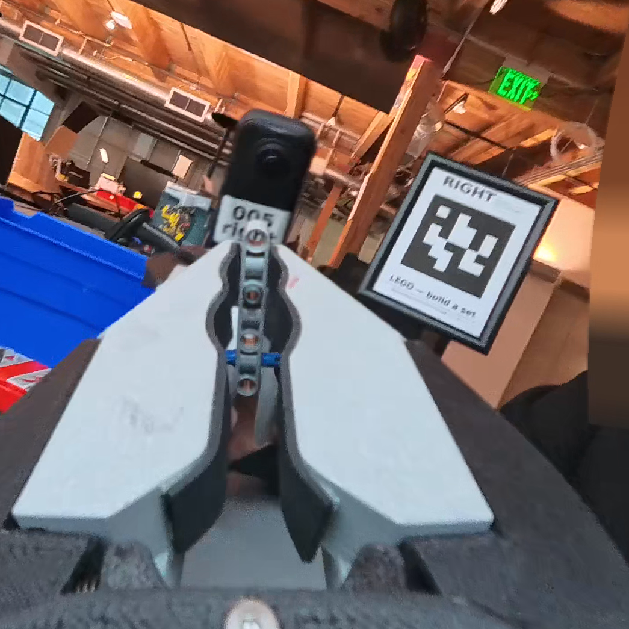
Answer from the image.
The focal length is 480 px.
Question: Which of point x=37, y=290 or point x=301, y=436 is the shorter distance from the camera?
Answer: Point x=301, y=436.

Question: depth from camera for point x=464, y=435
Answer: 8.0 cm.

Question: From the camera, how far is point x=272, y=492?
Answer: 35.7 cm.

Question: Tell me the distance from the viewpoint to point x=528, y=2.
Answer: 380.9 cm.

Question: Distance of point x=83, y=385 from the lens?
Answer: 8.0 cm.

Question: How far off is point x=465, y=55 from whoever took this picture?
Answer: 408.5 cm.

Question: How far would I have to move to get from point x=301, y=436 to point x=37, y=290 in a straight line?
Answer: 34.6 cm.

